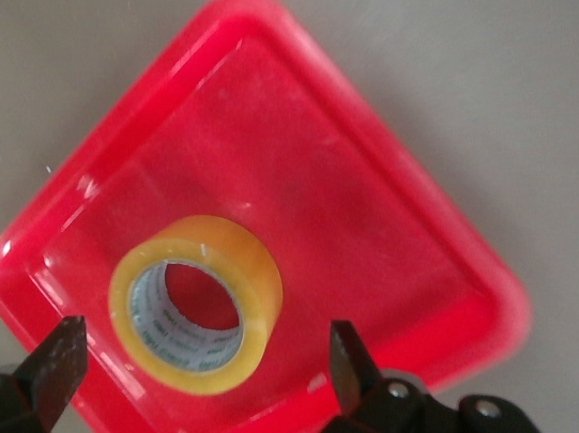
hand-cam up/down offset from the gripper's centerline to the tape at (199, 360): 8.1 centimeters down
